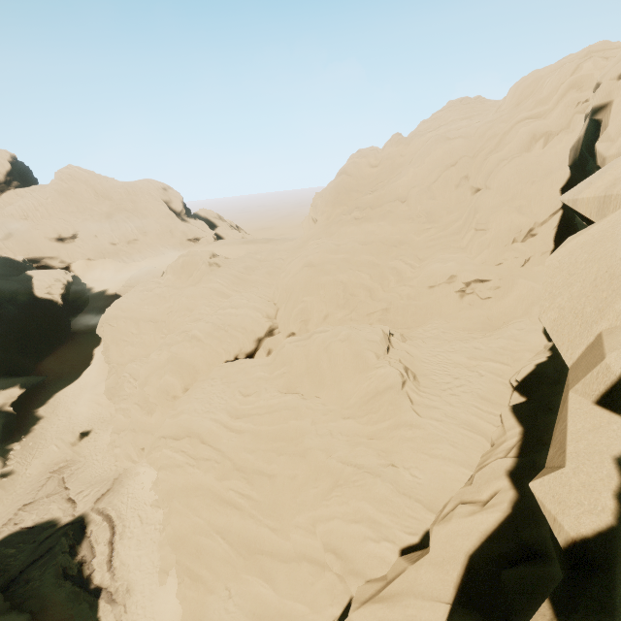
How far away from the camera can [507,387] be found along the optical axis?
1532 cm

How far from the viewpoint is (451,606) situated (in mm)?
5215

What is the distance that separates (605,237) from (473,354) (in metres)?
15.5

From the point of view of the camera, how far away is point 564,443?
218cm

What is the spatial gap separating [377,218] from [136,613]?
3185 centimetres

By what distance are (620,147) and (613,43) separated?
1979 centimetres

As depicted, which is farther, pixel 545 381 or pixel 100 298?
pixel 100 298

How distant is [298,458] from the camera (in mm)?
15969

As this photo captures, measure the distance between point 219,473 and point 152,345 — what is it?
22.9m

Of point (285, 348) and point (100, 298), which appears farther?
point (100, 298)

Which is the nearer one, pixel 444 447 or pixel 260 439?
pixel 444 447

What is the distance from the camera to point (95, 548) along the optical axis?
23.3 m

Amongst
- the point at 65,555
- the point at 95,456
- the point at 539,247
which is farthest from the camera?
the point at 95,456

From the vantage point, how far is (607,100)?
33.0ft

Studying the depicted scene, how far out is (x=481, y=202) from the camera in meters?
20.7

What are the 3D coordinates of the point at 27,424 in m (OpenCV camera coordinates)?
(-33.65, 13.56, 36.94)

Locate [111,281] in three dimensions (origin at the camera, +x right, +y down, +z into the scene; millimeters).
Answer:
(-48606, -6977, 75688)

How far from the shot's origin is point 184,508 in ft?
57.3

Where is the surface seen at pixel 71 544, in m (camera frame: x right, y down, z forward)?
(-18.19, 17.82, 23.61)

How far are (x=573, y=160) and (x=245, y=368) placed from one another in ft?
73.7

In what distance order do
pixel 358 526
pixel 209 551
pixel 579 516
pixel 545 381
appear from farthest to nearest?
pixel 209 551 → pixel 545 381 → pixel 358 526 → pixel 579 516

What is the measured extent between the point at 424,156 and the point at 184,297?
26129 mm

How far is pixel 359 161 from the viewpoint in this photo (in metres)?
29.2
